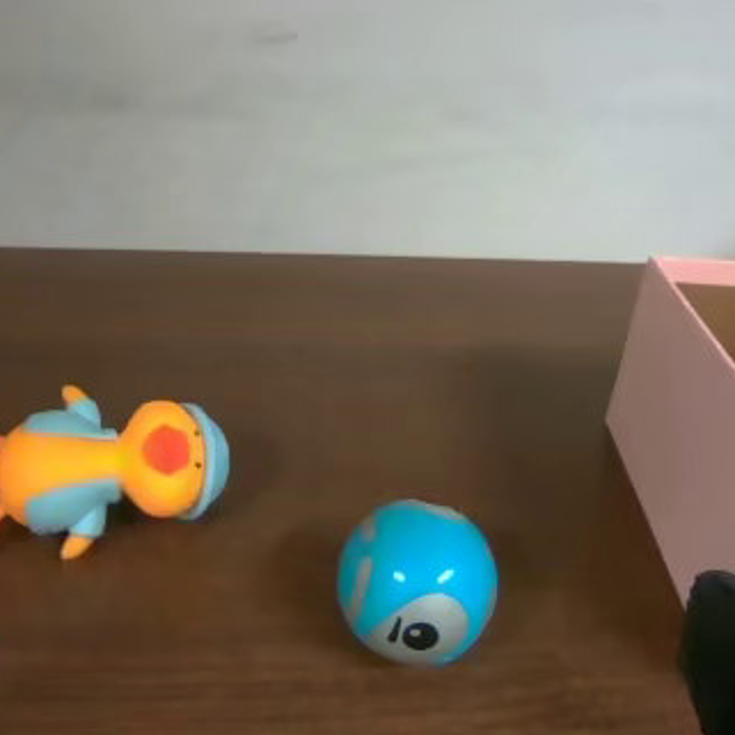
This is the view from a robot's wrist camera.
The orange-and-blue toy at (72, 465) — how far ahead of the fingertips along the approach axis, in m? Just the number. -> 0.188
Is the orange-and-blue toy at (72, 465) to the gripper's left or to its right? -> left
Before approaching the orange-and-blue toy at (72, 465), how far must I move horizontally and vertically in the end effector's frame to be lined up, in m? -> left 0.111, then down 0.108
